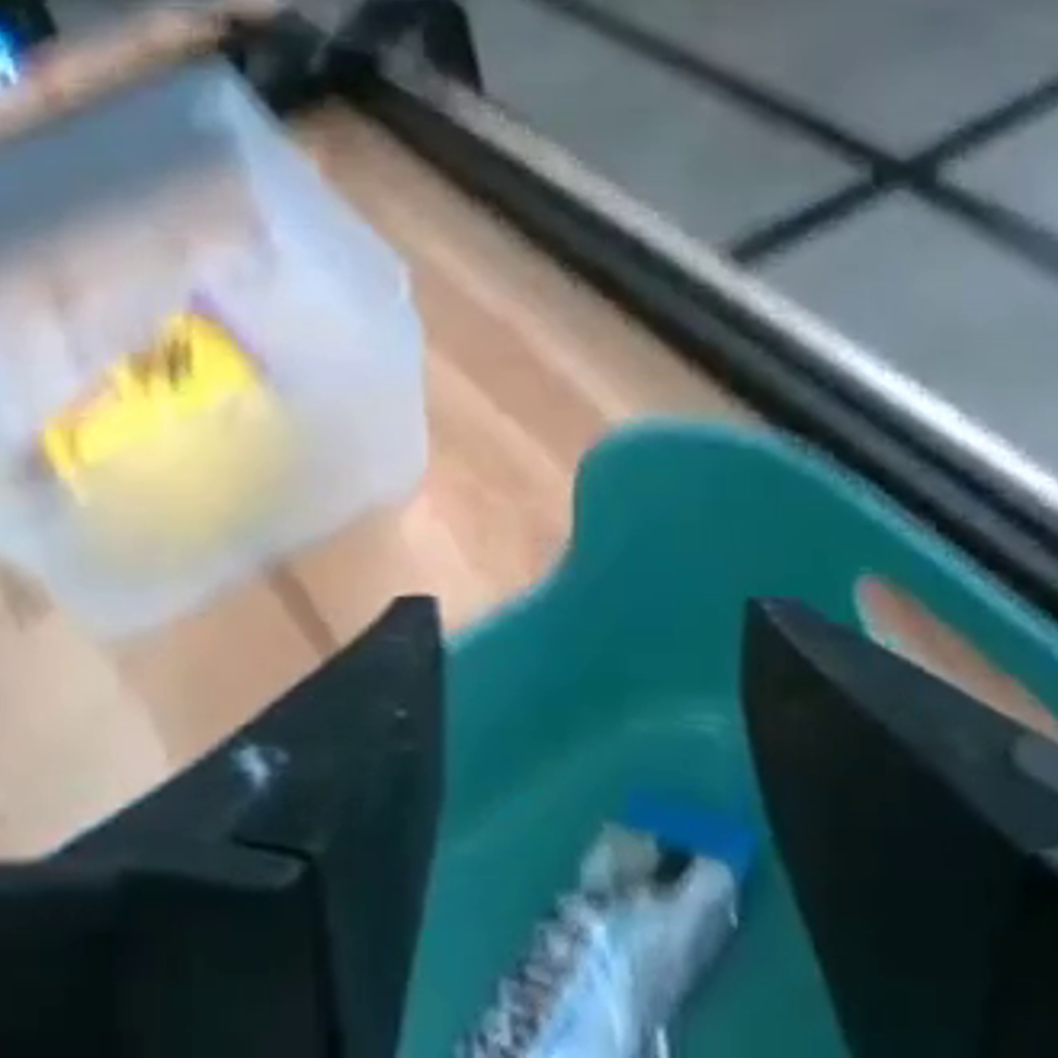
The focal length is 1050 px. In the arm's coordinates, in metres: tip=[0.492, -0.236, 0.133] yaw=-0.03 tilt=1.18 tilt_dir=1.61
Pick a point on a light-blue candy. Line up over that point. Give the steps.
Light-blue candy: at (617, 915)
Spot straight below the gripper: below the picture
Gap right in the picture: about -0.011 m
Gap up in the picture: about 0.021 m
Picture right, in the arm's axes = (cos(yaw), sin(yaw)) = (cos(-0.03), sin(-0.03)) = (1.000, -0.030)
Picture up, in the arm's axes = (-sin(yaw), cos(yaw)) = (0.030, 1.000)
Move = gap right * picture right + gap up * picture up = -0.011 * (1.000, -0.030) + 0.021 * (0.030, 1.000) = (-0.010, 0.021) m
Target = tip + move = (0.492, -0.236) + (-0.010, 0.021) = (0.482, -0.215) m
Distance to move = sqrt((-0.010)^2 + 0.021^2) = 0.023 m
Lined up before the move (within 0.02 m)? 0.023 >= 0.02, so no
